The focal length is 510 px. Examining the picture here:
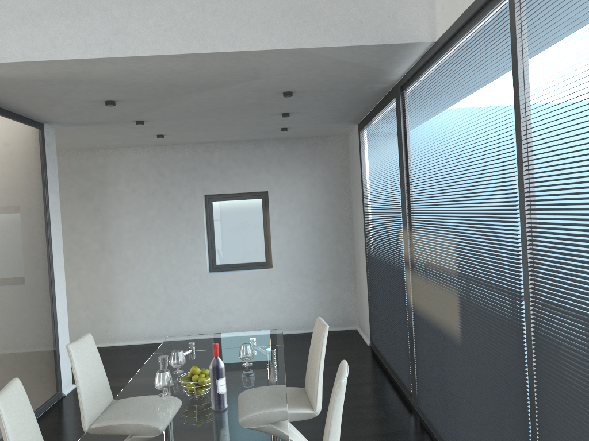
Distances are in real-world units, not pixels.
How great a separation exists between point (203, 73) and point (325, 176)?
12.1ft

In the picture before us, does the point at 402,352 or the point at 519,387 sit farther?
the point at 402,352

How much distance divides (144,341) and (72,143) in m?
2.79

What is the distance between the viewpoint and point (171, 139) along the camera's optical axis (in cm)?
646

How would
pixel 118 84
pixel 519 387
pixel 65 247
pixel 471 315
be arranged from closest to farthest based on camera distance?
pixel 519 387 → pixel 471 315 → pixel 118 84 → pixel 65 247

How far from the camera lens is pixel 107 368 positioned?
233 inches

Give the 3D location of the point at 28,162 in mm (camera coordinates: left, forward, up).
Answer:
(2426, 4652, 527)

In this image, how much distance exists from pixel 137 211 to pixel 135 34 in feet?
13.7

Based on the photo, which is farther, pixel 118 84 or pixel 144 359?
pixel 144 359

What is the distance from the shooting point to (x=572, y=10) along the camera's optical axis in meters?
1.76

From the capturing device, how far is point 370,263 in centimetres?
591

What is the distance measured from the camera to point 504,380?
247cm

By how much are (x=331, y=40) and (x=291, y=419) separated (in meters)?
2.35

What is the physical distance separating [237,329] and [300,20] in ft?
15.9

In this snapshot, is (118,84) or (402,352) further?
(402,352)

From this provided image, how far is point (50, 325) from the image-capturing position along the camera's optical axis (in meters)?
4.89

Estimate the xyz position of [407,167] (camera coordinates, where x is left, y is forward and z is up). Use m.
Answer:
(-0.91, 4.12, 0.43)

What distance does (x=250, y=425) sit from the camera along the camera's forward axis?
231 centimetres

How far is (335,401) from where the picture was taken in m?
2.17

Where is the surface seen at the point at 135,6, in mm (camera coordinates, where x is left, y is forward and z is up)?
(968, 3104, 1307)

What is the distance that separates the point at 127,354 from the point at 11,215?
9.32ft

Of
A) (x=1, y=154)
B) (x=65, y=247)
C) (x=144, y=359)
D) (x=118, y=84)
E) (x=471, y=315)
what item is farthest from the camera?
(x=65, y=247)

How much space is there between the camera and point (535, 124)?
2.05m
